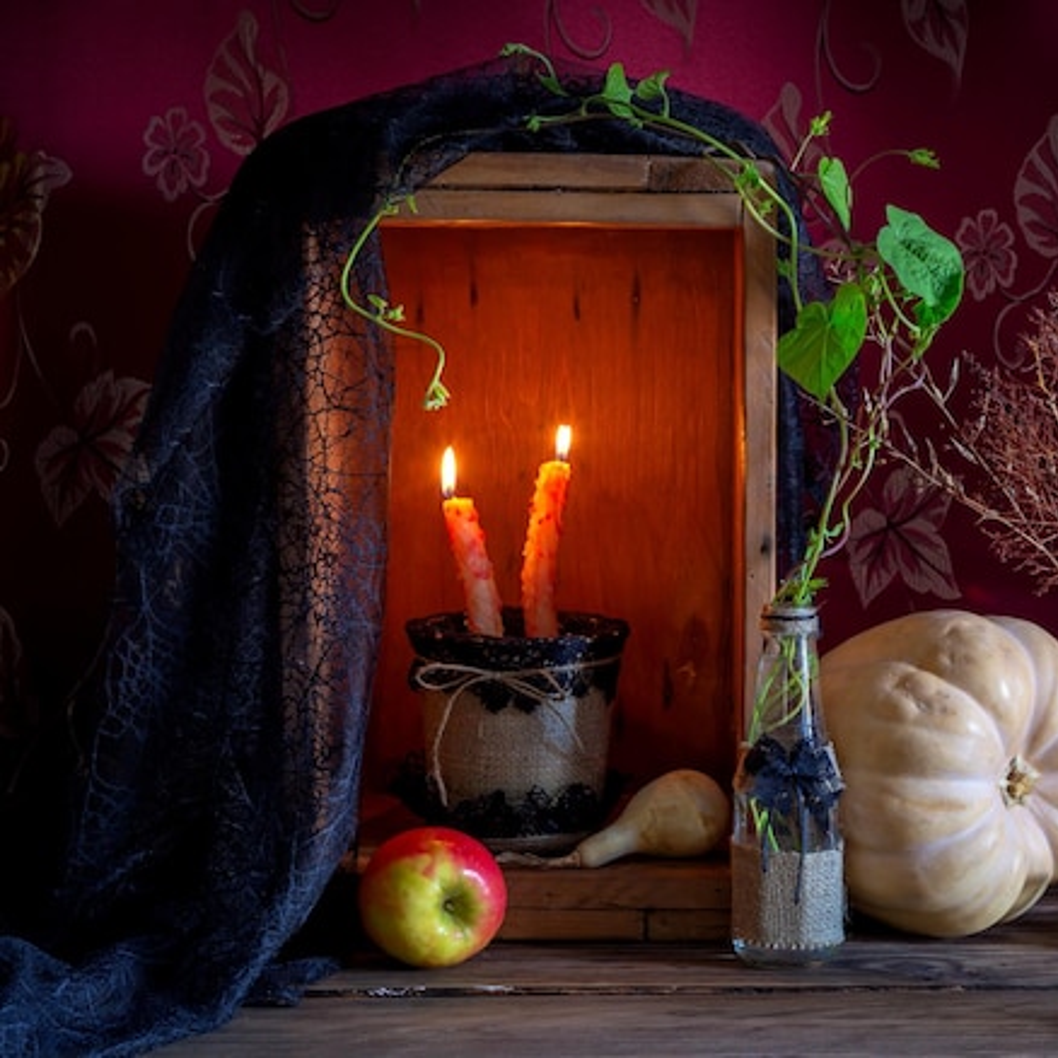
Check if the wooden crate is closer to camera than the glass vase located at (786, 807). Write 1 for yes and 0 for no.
0
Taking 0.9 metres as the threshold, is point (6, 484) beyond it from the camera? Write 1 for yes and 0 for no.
1
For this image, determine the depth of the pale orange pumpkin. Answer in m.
Approx. 1.41 metres
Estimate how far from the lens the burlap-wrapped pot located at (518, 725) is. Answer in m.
Approx. 1.47 metres
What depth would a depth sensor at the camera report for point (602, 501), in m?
Approx. 1.67 metres
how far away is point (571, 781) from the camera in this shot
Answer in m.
Approx. 1.49 metres
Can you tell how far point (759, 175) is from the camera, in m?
Approx. 1.44 metres
